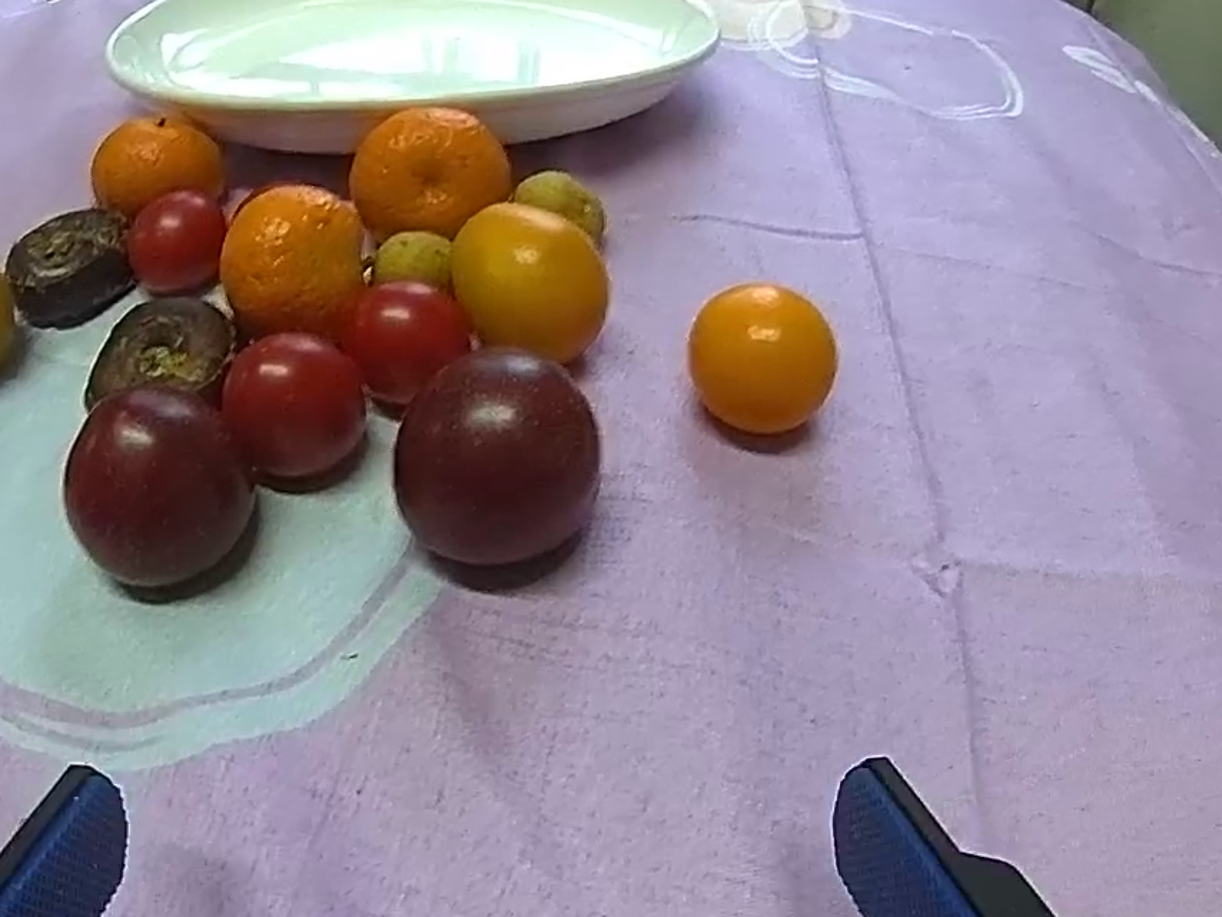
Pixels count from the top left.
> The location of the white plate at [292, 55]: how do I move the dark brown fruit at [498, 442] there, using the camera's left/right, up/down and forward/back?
left: 0.089 m; up: 0.198 m; forward: 0.199 m
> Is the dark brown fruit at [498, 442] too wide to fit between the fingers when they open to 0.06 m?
nope
